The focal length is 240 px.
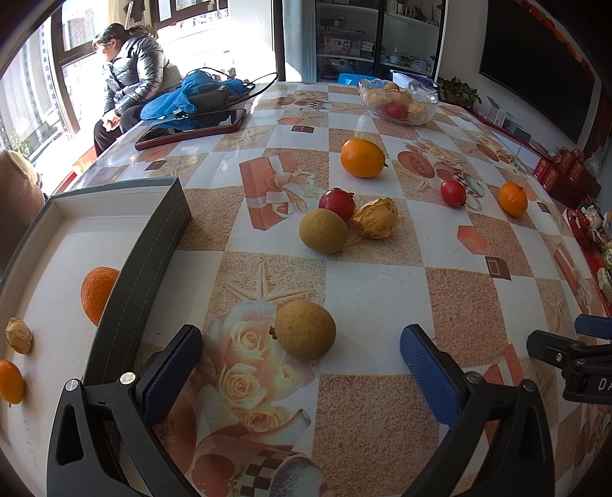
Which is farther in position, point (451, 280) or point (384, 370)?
point (451, 280)

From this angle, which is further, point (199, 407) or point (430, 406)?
point (199, 407)

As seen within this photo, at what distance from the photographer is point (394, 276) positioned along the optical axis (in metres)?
0.13

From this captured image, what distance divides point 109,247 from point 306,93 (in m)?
0.40

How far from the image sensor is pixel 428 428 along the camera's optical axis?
0.08 m

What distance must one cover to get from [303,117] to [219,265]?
9.39 inches

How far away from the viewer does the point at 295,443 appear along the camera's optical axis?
0.08 metres

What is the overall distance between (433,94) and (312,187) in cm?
163.9

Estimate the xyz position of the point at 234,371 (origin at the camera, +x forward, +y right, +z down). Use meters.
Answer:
(0.101, -0.032, 0.053)

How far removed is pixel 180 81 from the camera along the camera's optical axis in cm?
93.8

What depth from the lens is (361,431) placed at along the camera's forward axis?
0.275 feet

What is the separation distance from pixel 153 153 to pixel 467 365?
0.37 metres

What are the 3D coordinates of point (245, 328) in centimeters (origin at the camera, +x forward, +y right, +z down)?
(11.3, -2.8, 3.4)

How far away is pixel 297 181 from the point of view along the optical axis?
0.18 m

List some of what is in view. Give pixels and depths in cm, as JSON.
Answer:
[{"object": "table", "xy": [375, 298], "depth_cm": 12.3}, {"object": "round tan fruit", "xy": [305, 330], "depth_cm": 9.2}, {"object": "box", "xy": [161, 245], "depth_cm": 12.4}]

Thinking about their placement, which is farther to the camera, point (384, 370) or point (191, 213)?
point (191, 213)

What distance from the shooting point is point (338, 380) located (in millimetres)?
99

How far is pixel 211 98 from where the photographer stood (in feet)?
0.92
